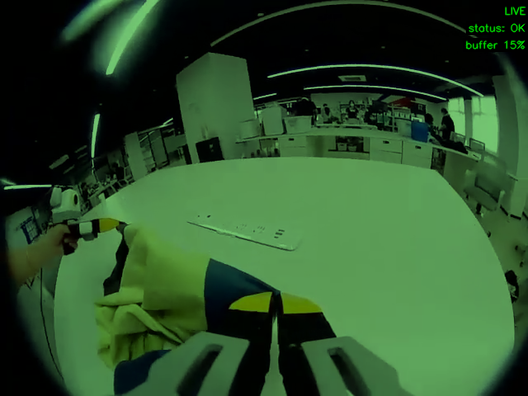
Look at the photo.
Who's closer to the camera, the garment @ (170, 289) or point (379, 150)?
The garment @ (170, 289).
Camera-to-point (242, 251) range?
I'd estimate 29.2 centimeters.
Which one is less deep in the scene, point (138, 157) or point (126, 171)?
Point (126, 171), by the look of it.
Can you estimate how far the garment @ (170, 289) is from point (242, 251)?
Roughly 18.0 centimeters.
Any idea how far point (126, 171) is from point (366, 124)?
Just about 732.4 centimeters.
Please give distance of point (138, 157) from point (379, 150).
About 661.9 centimeters.
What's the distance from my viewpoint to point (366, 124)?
About 406.8 centimeters.
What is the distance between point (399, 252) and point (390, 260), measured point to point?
The distance is about 2.7 centimeters.
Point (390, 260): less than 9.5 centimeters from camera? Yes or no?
No
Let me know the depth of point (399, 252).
I'd say 21.8 centimeters.
